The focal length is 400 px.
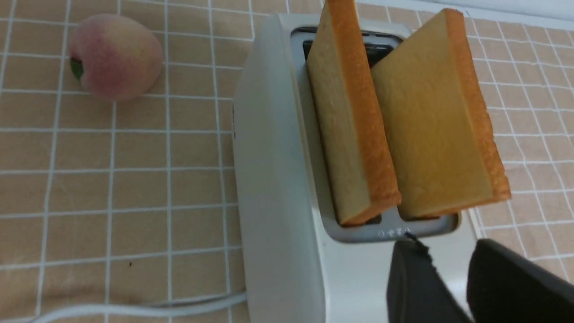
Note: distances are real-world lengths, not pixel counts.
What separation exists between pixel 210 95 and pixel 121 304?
0.207 meters

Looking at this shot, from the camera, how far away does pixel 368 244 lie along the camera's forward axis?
8.63 inches

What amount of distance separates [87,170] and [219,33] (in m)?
0.199

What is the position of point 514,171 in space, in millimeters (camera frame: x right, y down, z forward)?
(266, 5, 484)

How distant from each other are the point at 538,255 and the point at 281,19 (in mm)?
385

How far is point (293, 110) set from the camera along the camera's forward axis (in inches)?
9.29

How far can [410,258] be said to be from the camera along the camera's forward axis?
0.335 ft

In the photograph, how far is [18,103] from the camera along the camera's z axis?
0.346m

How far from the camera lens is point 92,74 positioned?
12.91 inches

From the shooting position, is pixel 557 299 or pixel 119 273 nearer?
pixel 557 299

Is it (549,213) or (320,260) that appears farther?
(549,213)

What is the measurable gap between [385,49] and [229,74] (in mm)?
192

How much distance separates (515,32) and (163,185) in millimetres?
548

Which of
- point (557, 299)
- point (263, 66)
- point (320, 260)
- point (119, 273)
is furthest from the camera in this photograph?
point (119, 273)

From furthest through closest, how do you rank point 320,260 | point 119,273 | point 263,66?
point 119,273
point 263,66
point 320,260

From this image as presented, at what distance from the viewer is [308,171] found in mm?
221

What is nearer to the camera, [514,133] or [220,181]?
[220,181]

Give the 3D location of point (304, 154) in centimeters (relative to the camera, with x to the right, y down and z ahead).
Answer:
(0.8, -0.7, 22.5)

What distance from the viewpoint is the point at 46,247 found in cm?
31.2

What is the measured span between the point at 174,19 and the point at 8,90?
171 mm

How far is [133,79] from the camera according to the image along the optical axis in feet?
1.125

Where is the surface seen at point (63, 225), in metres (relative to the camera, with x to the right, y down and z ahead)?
(-0.180, 0.046, 0.322)

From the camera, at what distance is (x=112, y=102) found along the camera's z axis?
1.223 ft
